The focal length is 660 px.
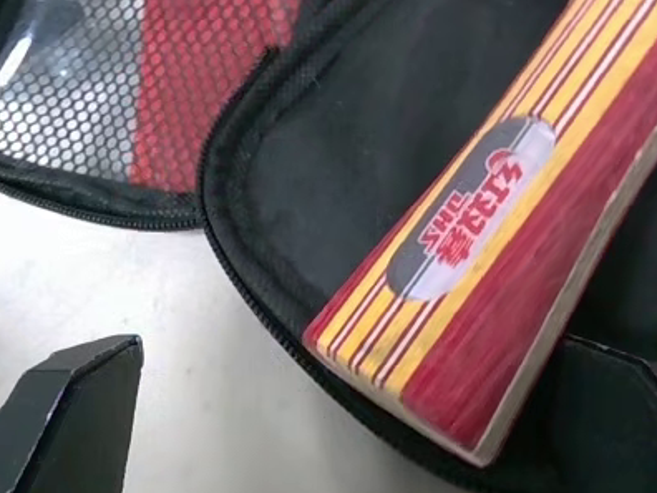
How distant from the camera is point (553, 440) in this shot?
105 millimetres

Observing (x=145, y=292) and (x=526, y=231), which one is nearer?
(x=526, y=231)

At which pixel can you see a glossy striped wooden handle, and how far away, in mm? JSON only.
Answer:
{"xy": [520, 219], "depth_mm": 99}

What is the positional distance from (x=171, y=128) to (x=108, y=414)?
11.2 cm

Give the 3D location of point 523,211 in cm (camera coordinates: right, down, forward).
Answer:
(2.8, -0.5, 10.0)

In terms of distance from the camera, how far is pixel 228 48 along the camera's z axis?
0.176 metres

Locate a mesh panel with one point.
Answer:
(130, 37)

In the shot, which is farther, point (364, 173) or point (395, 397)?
point (364, 173)

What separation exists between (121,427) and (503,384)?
0.183ft

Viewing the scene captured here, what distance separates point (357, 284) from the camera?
0.352ft

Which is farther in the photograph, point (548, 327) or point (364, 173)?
point (364, 173)

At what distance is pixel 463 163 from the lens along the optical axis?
108 mm

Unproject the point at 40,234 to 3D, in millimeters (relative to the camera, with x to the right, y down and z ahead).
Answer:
(-95, -4, 207)

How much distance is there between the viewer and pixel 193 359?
0.153 meters

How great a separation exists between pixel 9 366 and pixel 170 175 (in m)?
0.075

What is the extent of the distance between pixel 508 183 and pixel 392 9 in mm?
70

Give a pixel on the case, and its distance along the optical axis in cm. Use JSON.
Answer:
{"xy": [403, 170], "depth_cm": 13.7}

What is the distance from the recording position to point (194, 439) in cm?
14.3

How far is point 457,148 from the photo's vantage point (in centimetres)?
13.4

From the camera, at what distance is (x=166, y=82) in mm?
182
